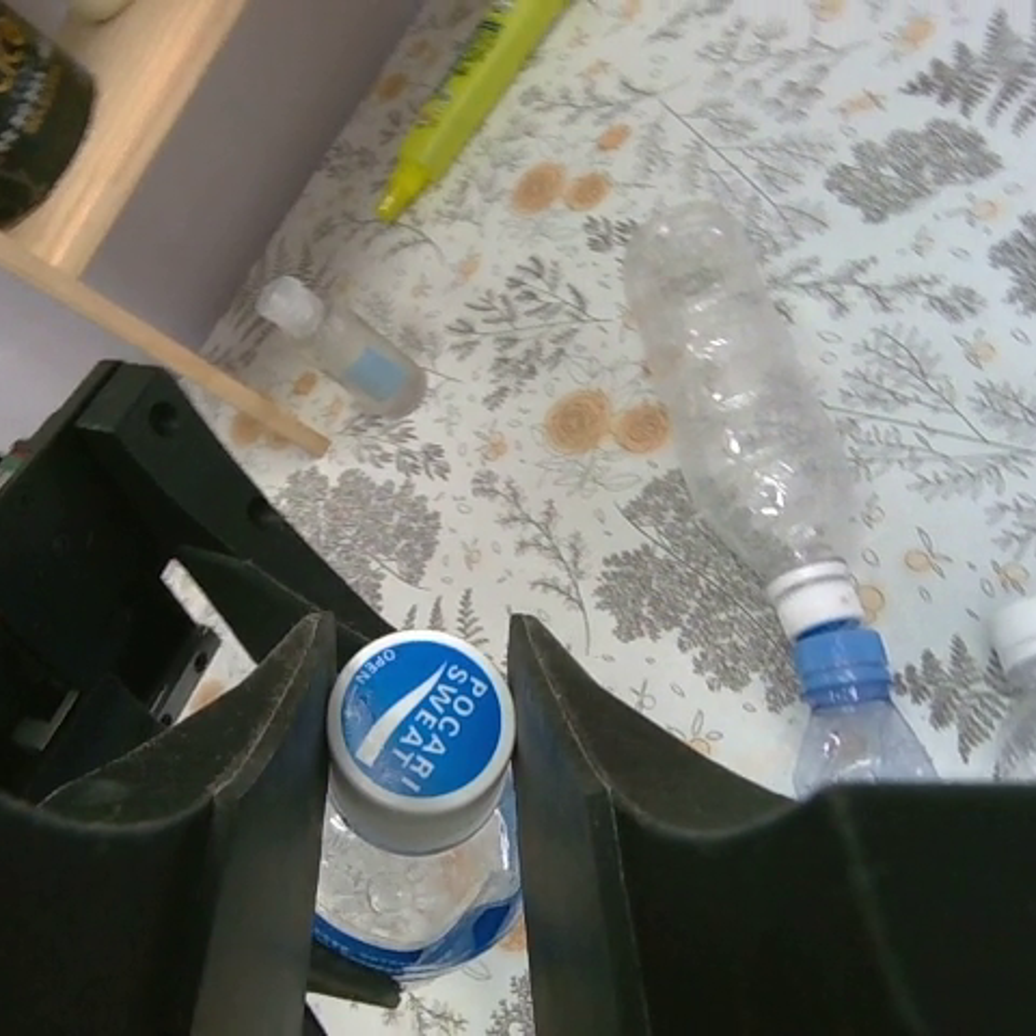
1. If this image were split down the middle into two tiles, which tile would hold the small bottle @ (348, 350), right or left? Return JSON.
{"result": "left"}
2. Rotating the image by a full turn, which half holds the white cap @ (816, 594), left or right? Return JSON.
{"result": "right"}
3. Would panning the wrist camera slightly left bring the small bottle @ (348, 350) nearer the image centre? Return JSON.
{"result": "yes"}
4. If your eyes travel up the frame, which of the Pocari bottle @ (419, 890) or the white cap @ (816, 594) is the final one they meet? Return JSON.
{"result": "the white cap"}
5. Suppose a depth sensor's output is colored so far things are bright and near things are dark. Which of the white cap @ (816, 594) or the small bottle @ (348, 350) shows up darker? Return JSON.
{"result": "the white cap"}
